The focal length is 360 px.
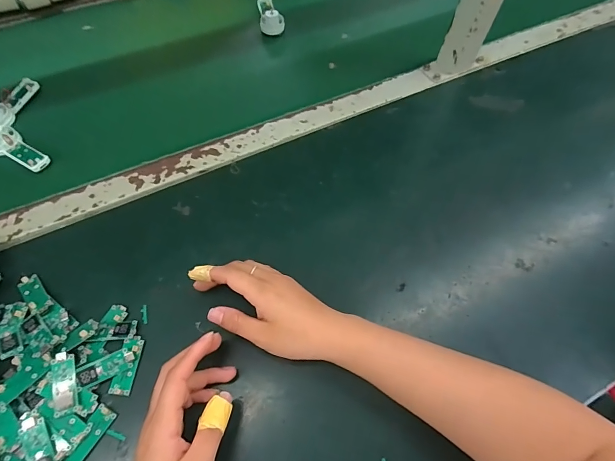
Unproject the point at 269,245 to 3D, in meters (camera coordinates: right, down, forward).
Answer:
(-0.043, 0.017, 0.408)

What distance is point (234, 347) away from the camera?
0.351 metres

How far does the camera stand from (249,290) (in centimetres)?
31.9

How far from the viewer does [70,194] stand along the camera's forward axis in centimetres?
42.8

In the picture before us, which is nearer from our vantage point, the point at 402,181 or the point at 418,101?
the point at 402,181

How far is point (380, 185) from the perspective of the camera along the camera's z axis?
454 millimetres

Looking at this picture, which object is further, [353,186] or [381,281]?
[353,186]

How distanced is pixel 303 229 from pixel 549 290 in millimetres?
270

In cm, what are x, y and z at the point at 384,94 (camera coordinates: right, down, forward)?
(11.1, -19.8, 52.7)

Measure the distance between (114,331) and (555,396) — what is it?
0.376 meters

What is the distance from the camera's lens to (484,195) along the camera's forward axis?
0.461 m

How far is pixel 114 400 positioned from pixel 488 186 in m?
0.475

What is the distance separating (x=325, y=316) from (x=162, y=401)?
14.3cm

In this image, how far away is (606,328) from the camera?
0.383 meters

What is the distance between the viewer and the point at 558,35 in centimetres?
61.1

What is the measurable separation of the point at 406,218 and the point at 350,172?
3.47 inches

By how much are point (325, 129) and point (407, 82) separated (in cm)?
15.7

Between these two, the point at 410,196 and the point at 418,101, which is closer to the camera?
the point at 410,196

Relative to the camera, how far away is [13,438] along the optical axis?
0.293m

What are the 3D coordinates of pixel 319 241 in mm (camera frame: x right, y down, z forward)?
(14, 12, 414)

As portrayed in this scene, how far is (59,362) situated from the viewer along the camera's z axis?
1.045ft
